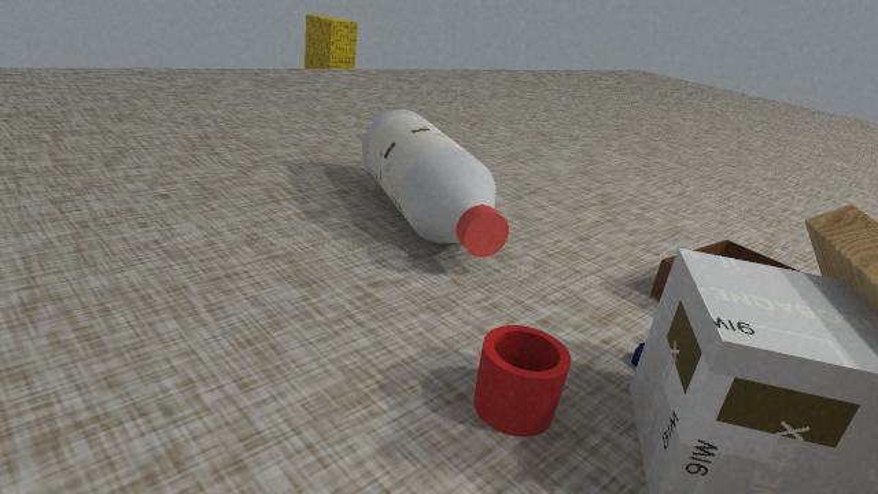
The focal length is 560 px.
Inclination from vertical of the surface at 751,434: 0°
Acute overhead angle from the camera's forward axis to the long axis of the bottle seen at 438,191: 25°
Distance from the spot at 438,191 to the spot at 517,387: 17 cm
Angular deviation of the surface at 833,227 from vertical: 55°
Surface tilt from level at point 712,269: 0°
